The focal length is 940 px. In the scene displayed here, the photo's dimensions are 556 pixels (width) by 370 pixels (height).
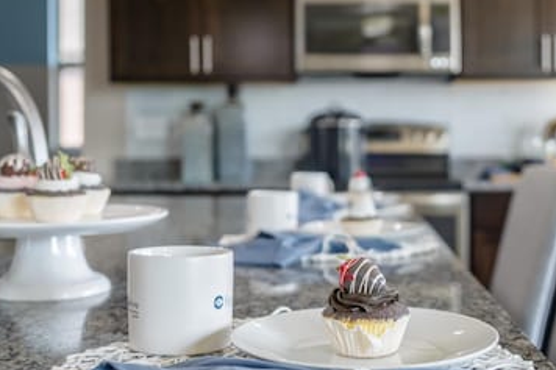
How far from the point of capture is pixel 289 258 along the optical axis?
145cm

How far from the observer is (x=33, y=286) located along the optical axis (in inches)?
47.5

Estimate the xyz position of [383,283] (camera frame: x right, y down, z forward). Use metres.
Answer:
(0.09, 0.09, 0.83)

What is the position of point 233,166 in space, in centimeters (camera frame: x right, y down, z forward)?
(-21, -9, 443)

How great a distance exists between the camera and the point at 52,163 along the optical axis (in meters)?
1.24

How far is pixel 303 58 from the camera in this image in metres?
4.19

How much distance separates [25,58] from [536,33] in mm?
4822

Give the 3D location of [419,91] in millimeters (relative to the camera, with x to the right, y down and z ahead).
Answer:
(689, -457, 4519)

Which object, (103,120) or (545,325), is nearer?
(545,325)

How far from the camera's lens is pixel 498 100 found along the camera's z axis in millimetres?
4502

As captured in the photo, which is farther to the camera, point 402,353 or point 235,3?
point 235,3

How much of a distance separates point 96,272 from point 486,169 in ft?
10.6

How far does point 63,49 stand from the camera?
7886mm

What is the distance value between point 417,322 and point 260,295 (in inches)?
13.3

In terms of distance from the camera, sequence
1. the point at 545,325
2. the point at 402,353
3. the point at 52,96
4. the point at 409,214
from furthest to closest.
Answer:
the point at 52,96 > the point at 409,214 > the point at 545,325 > the point at 402,353

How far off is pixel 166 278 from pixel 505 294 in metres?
1.19

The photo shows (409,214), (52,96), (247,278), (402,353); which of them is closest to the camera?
(402,353)

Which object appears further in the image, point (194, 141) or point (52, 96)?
point (52, 96)

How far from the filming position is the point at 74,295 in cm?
121

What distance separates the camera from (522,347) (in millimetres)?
895

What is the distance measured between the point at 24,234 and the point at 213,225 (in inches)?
33.7

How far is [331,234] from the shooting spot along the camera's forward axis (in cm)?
159

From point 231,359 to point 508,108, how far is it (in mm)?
3964
